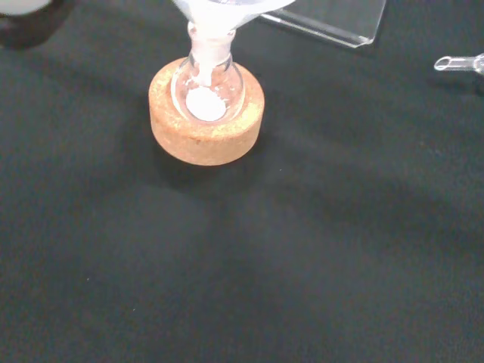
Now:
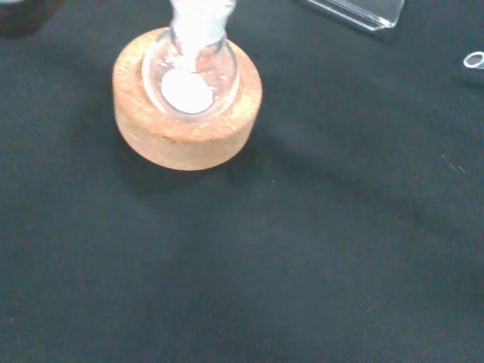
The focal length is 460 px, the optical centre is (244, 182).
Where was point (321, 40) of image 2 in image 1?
[312, 58]
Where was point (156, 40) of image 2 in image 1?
[179, 67]
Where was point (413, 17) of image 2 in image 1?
[389, 34]
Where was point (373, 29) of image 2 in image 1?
[354, 46]
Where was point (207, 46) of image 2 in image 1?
[218, 65]
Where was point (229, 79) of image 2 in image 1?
[237, 91]
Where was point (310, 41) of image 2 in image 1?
[303, 60]
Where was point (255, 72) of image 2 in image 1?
[257, 85]
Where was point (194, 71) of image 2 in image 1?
[209, 86]
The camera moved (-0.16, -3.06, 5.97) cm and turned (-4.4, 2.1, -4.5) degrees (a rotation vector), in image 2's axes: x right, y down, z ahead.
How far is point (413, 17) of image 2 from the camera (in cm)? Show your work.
Same point in image 1: (389, 34)
Lens distortion: small
Without the rotation = (389, 34) rotated by (4.4, -2.1, 4.5) degrees = (387, 7)
Shift in x = 387 - 413 = -26 px
Pixels from centre = 387 - 244 = 143 px
Depth = (focal length * move right - pixels from centre * move ahead) / shift = (460 * (-0.16) - 143 * 5.97) / (-26) = (-73.6 - 853.71) / (-26) = -927.31 / (-26) = 35.7 cm
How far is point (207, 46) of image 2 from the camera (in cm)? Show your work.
Same point in image 1: (218, 65)
Lens distortion: small
Without the rotation = (218, 65) rotated by (4.4, -2.1, 4.5) degrees = (211, 24)
Shift in y = 24 - 46 = -22 px
Pixels from centre = 24 - 182 = -158 px
Depth = (focal length * move down - pixels from centre * move ahead) / shift = (460 * (-3.06) - (-158) * 5.97) / (-22) = (-1407.6 - (-943.26)) / (-22) = -464.34 / (-22) = 21.1 cm
